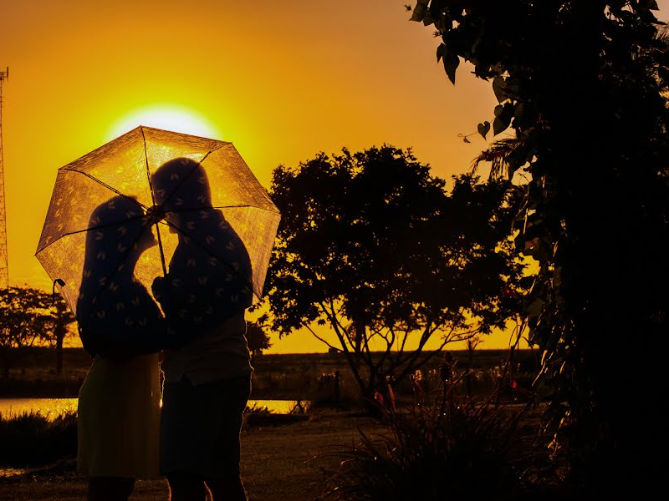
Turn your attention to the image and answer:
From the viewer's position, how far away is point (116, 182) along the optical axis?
5156 millimetres

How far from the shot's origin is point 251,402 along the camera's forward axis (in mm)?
31957

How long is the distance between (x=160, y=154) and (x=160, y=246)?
1.99ft

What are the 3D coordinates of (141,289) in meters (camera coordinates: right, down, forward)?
(-1.01, 0.20, 4.81)

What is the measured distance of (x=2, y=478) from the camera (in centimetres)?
1036

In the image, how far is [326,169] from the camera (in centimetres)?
2570

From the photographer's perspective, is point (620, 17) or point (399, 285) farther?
point (399, 285)

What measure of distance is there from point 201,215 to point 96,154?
0.86 meters

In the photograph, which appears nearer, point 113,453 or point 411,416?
point 113,453

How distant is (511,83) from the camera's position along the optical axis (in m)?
5.88

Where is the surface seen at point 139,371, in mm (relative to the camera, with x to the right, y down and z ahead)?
(-994, 615, 4652)

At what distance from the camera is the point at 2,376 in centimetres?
5698

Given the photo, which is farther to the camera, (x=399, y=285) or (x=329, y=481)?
(x=399, y=285)

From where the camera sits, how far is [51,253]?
522 centimetres

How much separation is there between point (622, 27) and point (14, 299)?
210ft

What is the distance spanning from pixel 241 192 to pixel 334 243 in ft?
65.3

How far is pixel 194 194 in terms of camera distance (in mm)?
4996

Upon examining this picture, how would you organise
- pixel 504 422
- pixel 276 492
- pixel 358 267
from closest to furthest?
1. pixel 504 422
2. pixel 276 492
3. pixel 358 267

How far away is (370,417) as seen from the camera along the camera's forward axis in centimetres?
2130

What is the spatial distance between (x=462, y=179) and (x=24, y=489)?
19.4 m

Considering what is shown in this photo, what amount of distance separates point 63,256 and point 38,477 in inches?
233

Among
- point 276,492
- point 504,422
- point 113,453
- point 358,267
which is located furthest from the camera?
point 358,267

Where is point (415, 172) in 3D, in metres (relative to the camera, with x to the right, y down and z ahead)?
(2.25, -2.18, 25.57)
